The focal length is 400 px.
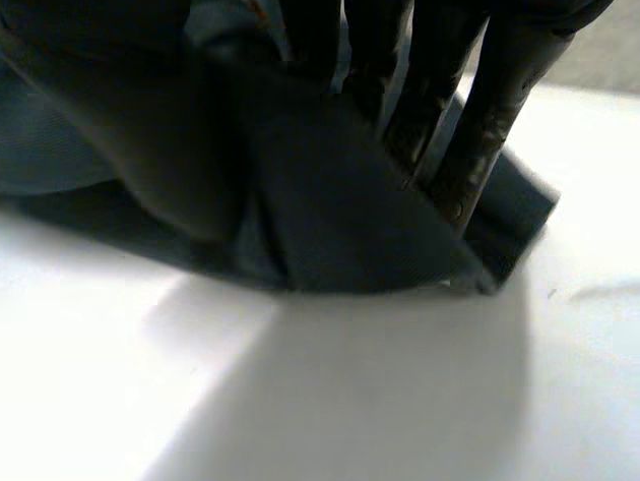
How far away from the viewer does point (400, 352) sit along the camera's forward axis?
24.2cm

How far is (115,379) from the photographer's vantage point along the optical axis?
232mm

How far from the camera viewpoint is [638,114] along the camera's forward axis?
450 mm

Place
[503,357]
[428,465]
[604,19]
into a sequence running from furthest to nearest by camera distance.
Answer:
[604,19] > [503,357] > [428,465]

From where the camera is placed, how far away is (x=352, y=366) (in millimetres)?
236

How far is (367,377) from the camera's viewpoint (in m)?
0.231

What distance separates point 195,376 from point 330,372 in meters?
0.079

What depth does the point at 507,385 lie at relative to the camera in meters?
0.227

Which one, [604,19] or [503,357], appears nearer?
[503,357]

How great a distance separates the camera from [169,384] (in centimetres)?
23.0

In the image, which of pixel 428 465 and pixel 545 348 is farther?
pixel 545 348

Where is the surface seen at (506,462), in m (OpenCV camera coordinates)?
(0.093, 0.110, 0.199)

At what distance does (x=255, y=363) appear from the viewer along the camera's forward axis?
23.8 cm

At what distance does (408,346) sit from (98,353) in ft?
0.626

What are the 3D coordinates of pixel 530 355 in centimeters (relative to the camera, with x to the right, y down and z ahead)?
(12.6, 6.9, 24.0)

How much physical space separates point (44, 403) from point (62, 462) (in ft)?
0.126

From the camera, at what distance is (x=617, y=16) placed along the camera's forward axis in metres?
0.479

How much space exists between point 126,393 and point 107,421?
0.017m

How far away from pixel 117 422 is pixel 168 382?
0.031 meters

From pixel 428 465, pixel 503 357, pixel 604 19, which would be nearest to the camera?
pixel 428 465

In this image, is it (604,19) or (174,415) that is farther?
(604,19)

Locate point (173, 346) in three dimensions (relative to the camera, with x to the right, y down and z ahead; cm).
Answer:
(-9.1, 6.5, 24.7)
